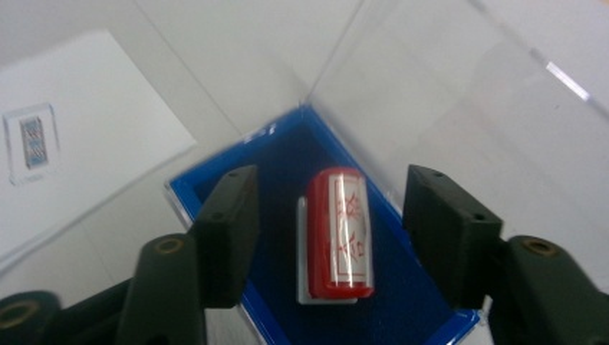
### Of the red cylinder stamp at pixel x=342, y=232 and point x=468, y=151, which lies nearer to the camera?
That's the red cylinder stamp at pixel x=342, y=232.

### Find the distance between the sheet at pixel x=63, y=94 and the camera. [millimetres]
It's 176 mm away.

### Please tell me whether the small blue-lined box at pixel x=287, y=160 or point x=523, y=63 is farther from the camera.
Point x=523, y=63.

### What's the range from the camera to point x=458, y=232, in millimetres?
That's 73 mm.

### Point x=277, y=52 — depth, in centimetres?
About 20.1 cm.

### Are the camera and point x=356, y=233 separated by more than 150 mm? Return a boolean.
False

